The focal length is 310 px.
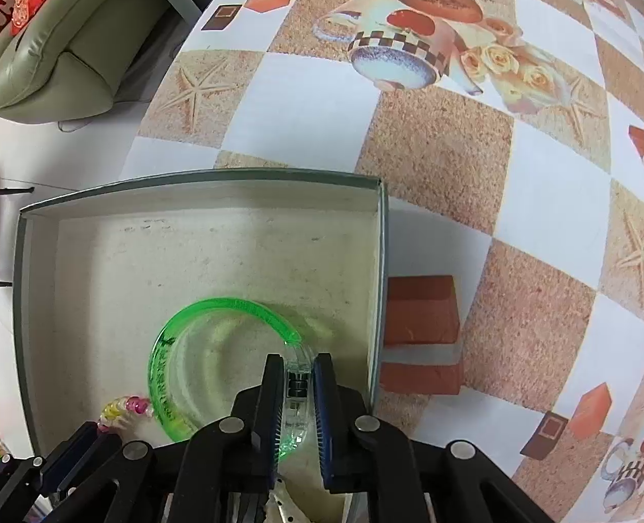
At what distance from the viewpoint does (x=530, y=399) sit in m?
0.11

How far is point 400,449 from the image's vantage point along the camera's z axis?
6.4cm

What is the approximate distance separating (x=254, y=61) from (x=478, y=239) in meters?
0.14

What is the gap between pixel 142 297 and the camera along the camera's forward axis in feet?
0.47

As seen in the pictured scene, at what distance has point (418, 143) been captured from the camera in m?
0.13

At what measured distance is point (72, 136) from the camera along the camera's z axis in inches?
35.09

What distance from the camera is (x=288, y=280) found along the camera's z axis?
0.13 m

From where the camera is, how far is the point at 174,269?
0.14 metres

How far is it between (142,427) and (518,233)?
0.21 meters

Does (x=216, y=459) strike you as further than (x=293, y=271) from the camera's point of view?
No

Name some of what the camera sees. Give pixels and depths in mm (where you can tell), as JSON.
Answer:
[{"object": "patterned tablecloth", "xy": [457, 142], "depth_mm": 126}, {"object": "tray", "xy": [202, 178], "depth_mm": 109}, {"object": "green translucent bangle", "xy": [178, 327]}]

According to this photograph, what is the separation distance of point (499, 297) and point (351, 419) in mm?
84

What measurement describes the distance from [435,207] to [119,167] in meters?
1.02

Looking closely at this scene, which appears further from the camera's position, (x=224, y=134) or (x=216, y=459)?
(x=224, y=134)

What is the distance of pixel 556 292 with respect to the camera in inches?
4.50

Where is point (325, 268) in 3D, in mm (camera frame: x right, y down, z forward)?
(1, 3, 130)

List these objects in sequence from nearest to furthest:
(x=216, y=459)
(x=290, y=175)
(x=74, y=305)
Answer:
1. (x=216, y=459)
2. (x=290, y=175)
3. (x=74, y=305)

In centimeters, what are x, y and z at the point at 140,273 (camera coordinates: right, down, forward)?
(-9.4, 0.5, 14.4)
